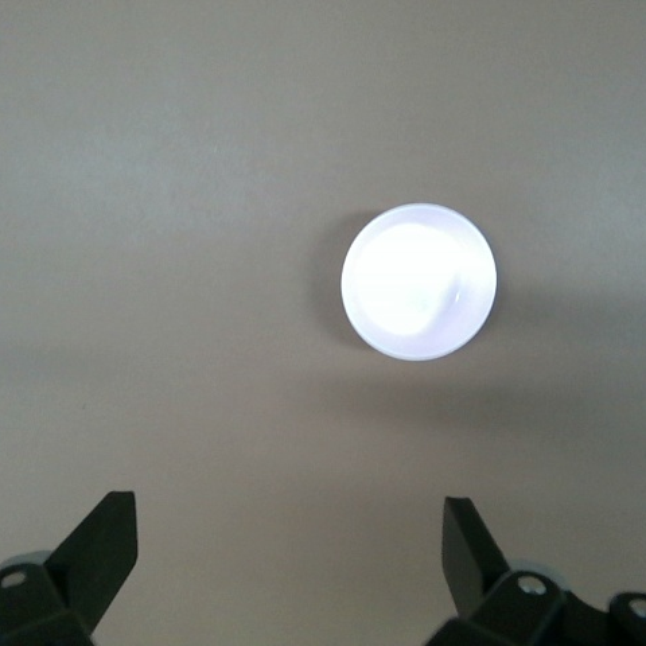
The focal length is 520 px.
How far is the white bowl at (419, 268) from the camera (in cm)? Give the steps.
Physical span ≈ 12.6 cm
Edge pixels: (418, 203), (418, 360)
Span in pixels = 360 − 203 = 157 px
Depth = focal length × physical span / span in pixels = 520 × 12.6 / 157 = 41.7 cm
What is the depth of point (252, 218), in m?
0.442
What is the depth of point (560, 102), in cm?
42.0
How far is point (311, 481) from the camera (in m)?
0.479
